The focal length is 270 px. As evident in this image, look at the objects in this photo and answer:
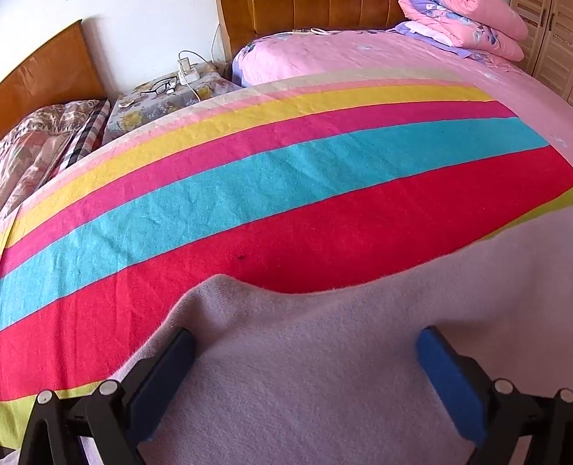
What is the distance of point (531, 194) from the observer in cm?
16.1

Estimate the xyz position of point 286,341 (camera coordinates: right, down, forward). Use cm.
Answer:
(0.0, 4.3, 10.1)

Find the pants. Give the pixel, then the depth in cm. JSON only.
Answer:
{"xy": [330, 404], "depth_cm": 8.6}

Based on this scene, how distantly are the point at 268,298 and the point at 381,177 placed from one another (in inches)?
4.66

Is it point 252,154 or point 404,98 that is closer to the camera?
point 252,154

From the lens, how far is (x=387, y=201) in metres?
0.162

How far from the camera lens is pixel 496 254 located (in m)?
0.110

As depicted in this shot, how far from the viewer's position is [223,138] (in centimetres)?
21.8

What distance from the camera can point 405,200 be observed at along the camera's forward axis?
16.2cm

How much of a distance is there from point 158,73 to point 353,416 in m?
1.432

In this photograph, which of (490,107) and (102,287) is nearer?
(102,287)

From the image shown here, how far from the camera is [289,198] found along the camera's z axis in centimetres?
16.9

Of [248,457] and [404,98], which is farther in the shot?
[404,98]

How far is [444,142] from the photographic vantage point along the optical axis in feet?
0.659

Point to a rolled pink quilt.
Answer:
(460,7)

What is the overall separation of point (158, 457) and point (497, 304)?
17.0cm

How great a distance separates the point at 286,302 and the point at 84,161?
0.291 meters

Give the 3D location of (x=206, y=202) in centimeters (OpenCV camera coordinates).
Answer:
(-5.3, -2.0, 17.4)

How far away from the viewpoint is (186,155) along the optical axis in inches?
8.27

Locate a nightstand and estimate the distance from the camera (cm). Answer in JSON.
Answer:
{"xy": [168, 95], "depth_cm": 84.7}

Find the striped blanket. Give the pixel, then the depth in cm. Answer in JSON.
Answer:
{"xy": [263, 195], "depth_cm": 17.2}
